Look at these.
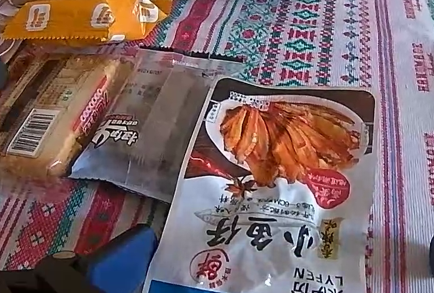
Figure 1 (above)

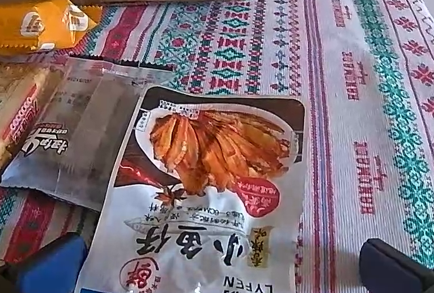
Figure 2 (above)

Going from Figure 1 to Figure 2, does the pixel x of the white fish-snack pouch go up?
no
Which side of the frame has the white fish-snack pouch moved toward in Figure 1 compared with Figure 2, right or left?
right
